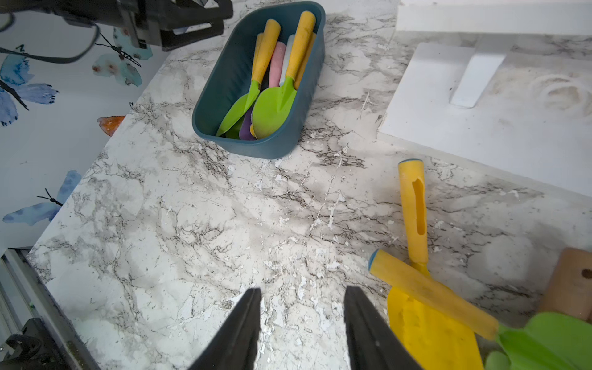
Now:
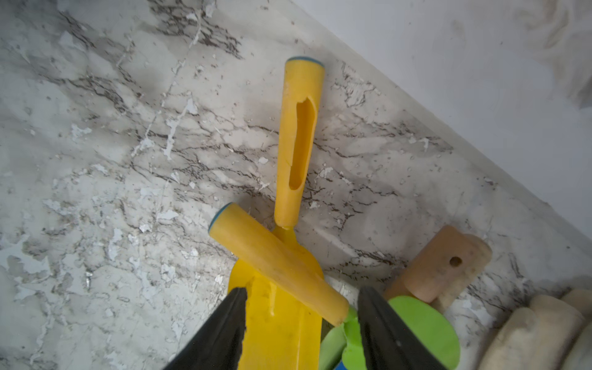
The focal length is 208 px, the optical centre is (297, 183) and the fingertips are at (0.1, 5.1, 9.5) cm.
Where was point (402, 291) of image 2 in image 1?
[550, 310]
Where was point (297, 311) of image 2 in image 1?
[449, 339]
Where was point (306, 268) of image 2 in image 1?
[447, 290]
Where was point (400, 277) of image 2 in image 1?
[542, 304]
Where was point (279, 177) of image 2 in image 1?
[408, 228]
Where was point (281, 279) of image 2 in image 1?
[431, 296]
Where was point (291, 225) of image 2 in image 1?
[424, 261]
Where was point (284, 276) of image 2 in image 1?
[432, 293]
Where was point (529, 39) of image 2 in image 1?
[566, 115]
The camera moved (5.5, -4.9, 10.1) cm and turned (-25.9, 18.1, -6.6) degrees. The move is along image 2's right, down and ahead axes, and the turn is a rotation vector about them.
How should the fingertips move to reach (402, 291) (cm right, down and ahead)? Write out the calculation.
Match in image 1: (550, 310)
Lens distortion: small
Without the rotation = (550, 310) rotated by (25.9, -18.1, 6.6) degrees = (403, 204)
Parallax in y = 204 − 291 = -87 px
Pixels from centre = 204 − 183 = 21 px
Depth = (focal length × move down − pixels from centre × move ahead) / parallax = (208 × (-4.9) − 21 × 10.1) / (-87) = (-1019.2 − 212.1) / (-87) = -1231.3 / (-87) = 14.2 cm
Right of the camera ≈ 7.3 cm
Down from the camera ≈ 6.8 cm
Offset = (right, down, depth) − fingertips = (7.3, 6.8, 14.2) − (0.1, 5.1, 9.5) = (7.2, 1.7, 4.7) cm
Would closing now pinch that exact spot? no
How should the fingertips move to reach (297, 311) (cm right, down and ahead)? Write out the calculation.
Match in image 1: (449, 339)
Lens distortion: small
Without the rotation = (449, 339) rotated by (25.9, -18.1, 6.6) degrees = (339, 221)
Parallax in y = 221 − 311 = -90 px
Pixels from centre = 221 − 183 = 38 px
Depth = (focal length × move down − pixels from centre × move ahead) / parallax = (208 × (-4.9) − 38 × 10.1) / (-90) = (-1019.2 − 383.8) / (-90) = -1403 / (-90) = 15.6 cm
Right of the camera ≈ 0.0 cm
Down from the camera ≈ 9.0 cm
Offset = (right, down, depth) − fingertips = (0.0, 9.0, 15.6) − (0.1, 5.1, 9.5) = (-0.1, 3.9, 6.1) cm
Would closing now pinch that exact spot? no
